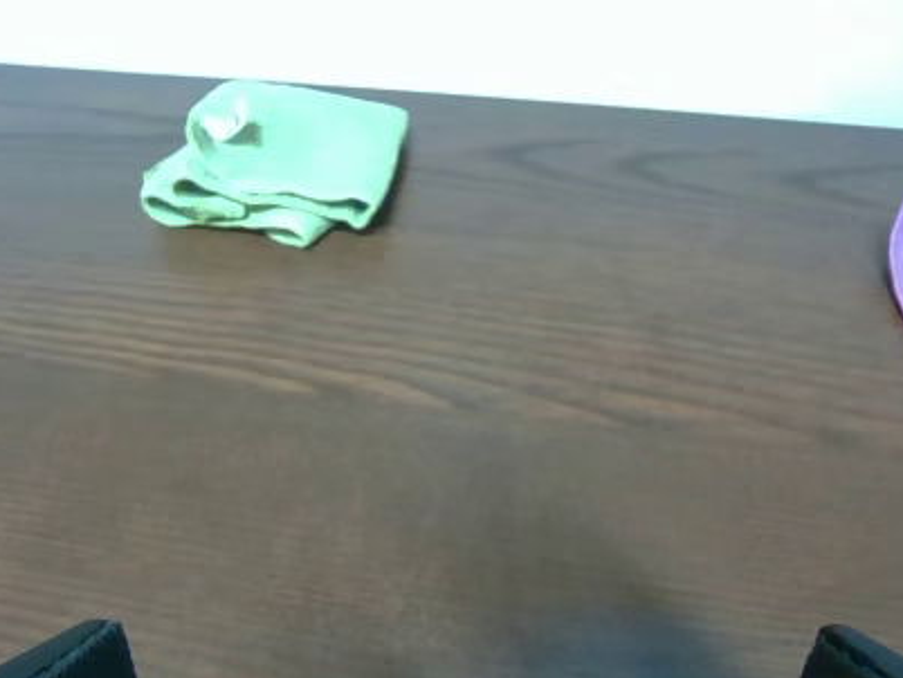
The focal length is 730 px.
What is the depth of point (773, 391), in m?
0.34
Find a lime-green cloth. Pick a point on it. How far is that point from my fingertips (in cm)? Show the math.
Where the fingertips would meet: at (454, 663), depth ≈ 9.5 cm
Lime-green cloth: at (284, 165), depth ≈ 42.5 cm
Forward = object depth − fingertip depth = 42.5 − 9.5 = 33.0 cm
Right of the fingertips ≈ -10.3 cm
Down from the fingertips ≈ -17.4 cm
Total distance = √(forward² + right² + down²) = √(33.0² + (-10.3)² + (-17.4)²) = 38.7 cm
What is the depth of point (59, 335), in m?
0.35
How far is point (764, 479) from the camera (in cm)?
30.0
